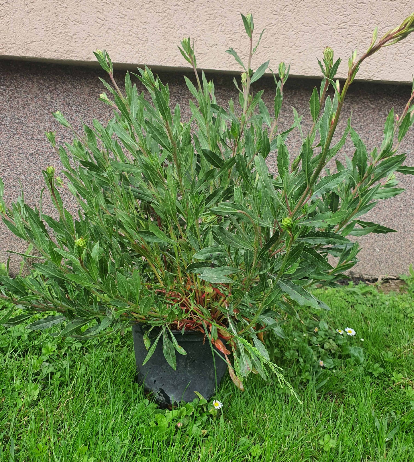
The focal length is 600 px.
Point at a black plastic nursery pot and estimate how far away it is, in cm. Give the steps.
Pixel: (184, 371)
Opposite edges: (135, 355), (221, 378)
Apparent size = sqrt((221 - 135)^2 + (378 - 355)^2) = 89 px
True size ≈ 19.5 cm
Depth = focal length * true size / apparent size = 600 * 19.5 / 89 = 131.5 cm
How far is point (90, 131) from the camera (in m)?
1.199
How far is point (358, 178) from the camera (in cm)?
115.1
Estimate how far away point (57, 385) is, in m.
1.353
